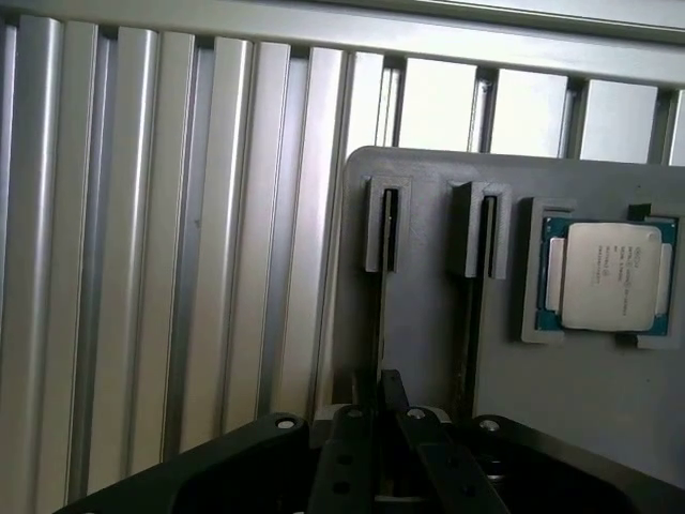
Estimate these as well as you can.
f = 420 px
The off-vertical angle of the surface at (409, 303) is 89°.
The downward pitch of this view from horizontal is 87°.
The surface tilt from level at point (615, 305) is 1°.
